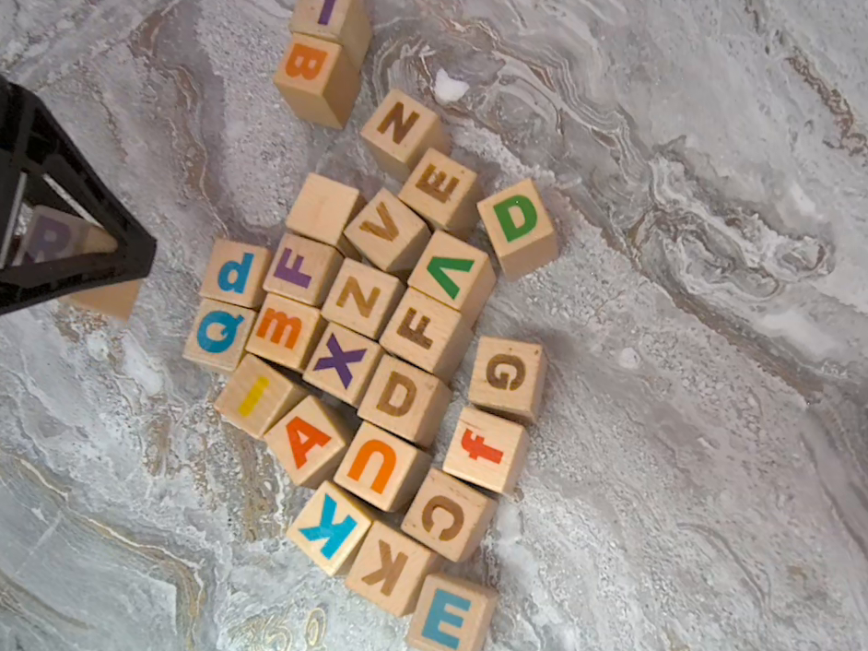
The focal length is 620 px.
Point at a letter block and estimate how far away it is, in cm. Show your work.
Pixel: (457, 605)
Opposite edges: (415, 608), (488, 632)
Size in pixels = sqrt((488 - 415)**2 + (632 - 608)**2) = 77 px
Physical size ~ 3.3 cm
Depth = focal length * physical size / size in pixels = 620 * 3.3 / 77 = 26.6 cm
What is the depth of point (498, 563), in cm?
29.7
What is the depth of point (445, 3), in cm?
35.8
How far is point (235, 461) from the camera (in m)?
0.321
